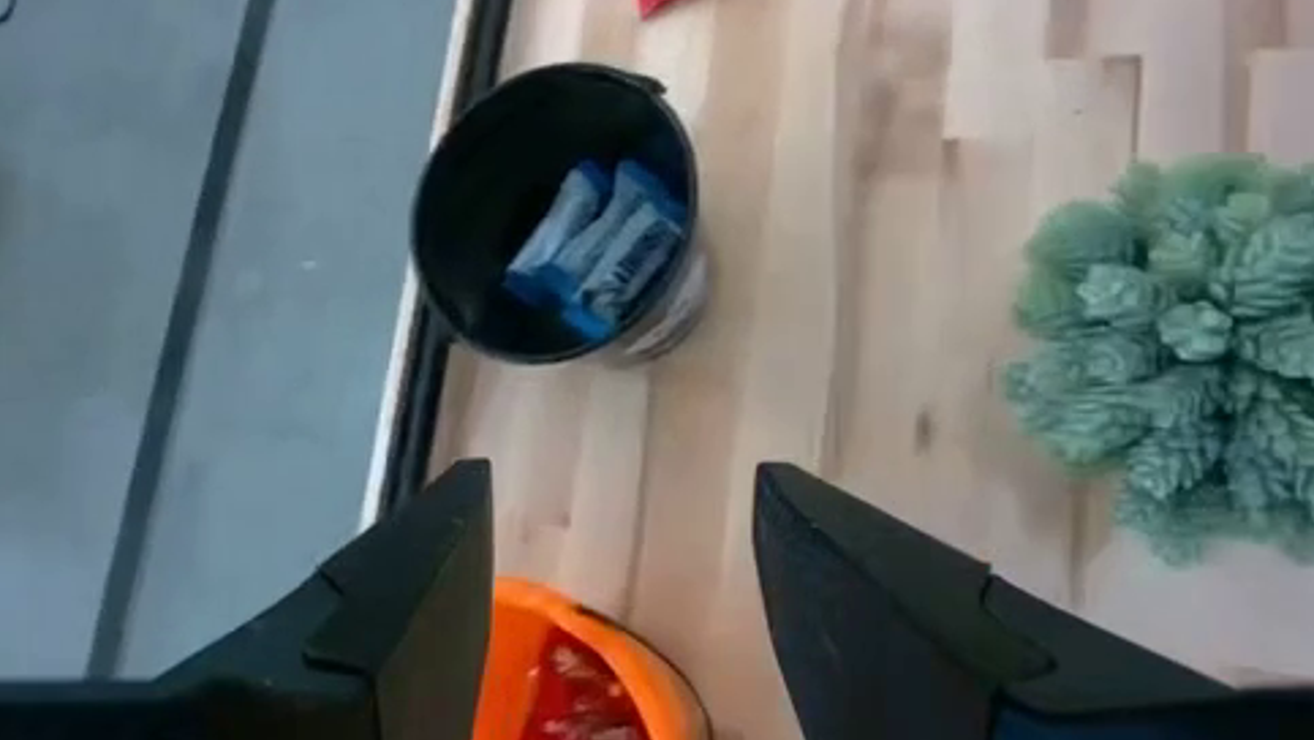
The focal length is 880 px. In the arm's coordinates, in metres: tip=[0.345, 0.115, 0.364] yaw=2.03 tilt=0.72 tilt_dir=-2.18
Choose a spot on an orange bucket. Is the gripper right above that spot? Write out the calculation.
Orange bucket: at (580, 725)
Going straight down, the gripper lands at: (865, 565)
Offset right in the image ≈ -0.139 m
Offset up in the image ≈ -0.076 m
Image right, in the arm's axes = (cos(yaw), sin(yaw)) = (cos(2.03), sin(2.03)) = (-0.443, 0.896)
Image up, in the arm's axes = (-sin(yaw), cos(yaw)) = (-0.896, -0.443)
Move = offset right × image right + offset up × image up = -0.139 × (-0.443, 0.896) + (-0.076) × (-0.896, -0.443) = (0.130, -0.091) m
Target = tip + move = (0.345, 0.115) + (0.130, -0.091) = (0.475, 0.024) m
Distance to move = √(0.130² + (-0.091)²) = 0.159 m
Lined up (within 0.02 m)? 0.159 ≥ 0.02, so no
